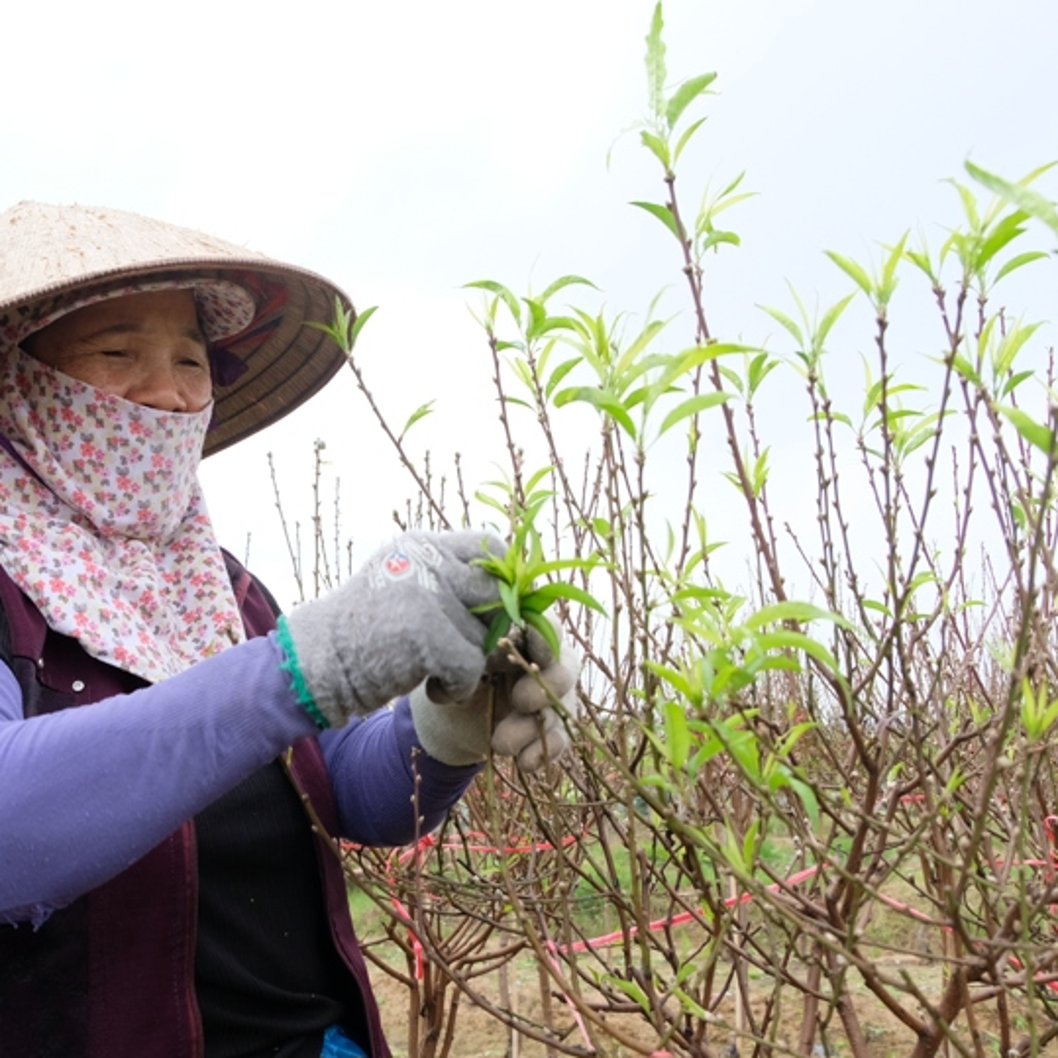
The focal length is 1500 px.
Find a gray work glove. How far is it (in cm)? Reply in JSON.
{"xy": [397, 625], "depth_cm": 90.9}
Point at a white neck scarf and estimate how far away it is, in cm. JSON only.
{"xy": [101, 519], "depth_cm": 127.7}
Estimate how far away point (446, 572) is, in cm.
93.4
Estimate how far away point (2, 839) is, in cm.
90.4
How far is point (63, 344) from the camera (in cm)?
131.2
